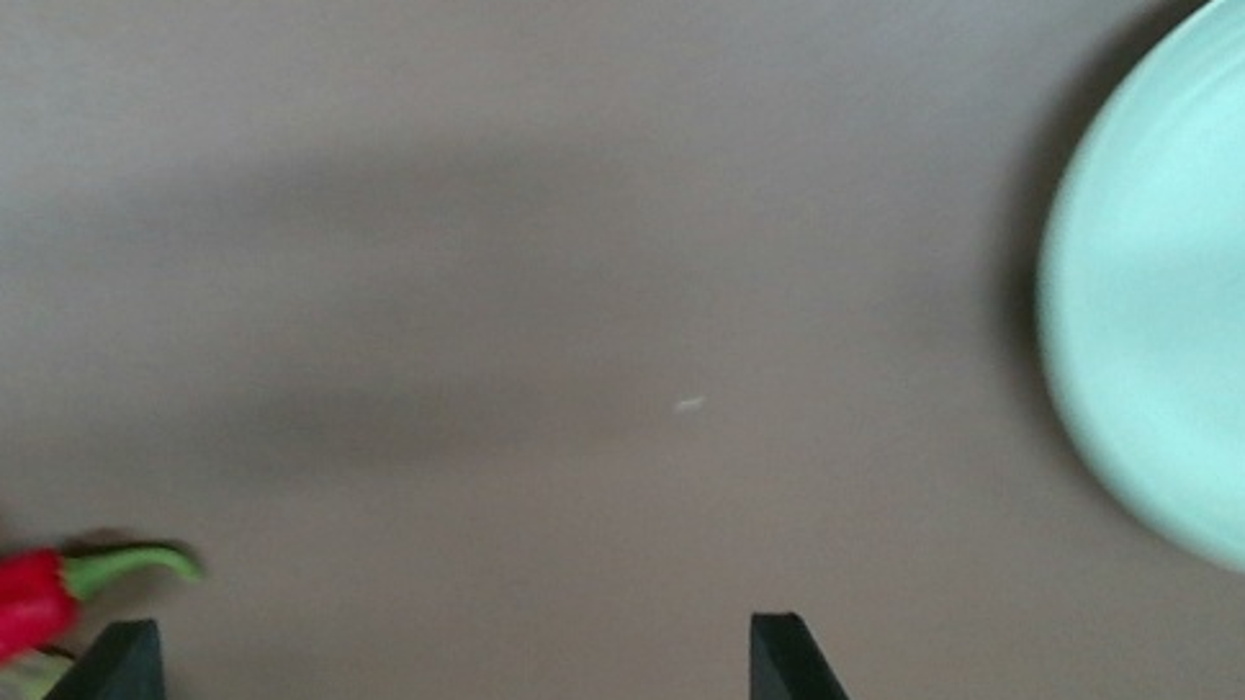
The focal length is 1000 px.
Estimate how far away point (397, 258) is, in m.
0.392
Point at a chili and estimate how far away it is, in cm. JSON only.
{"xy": [6, 606], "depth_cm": 39.0}
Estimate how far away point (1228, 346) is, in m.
0.352
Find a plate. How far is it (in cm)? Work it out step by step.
Position in the image: (1189, 284)
Opposite edges: (1189, 19), (1189, 546)
Size in pixels = 546 - 19 = 527 px
True size ≈ 18.6 cm
Depth = focal length * true size / size in pixels = 1000 * 18.6 / 527 = 35.3 cm
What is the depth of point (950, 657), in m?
0.391
